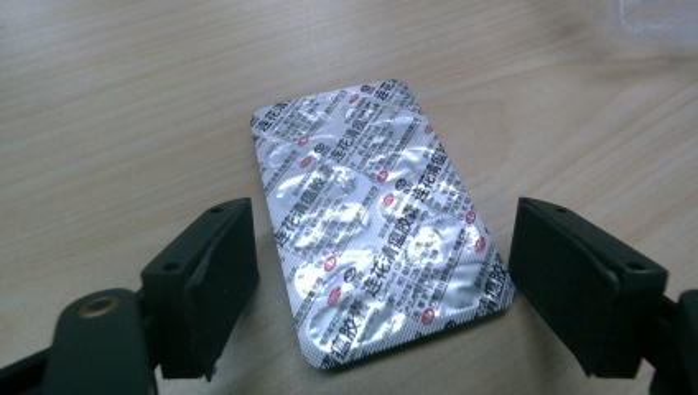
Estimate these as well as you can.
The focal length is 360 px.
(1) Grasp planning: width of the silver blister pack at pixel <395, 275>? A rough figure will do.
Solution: 6 centimeters
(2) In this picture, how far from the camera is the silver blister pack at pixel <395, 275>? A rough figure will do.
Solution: 10 centimeters
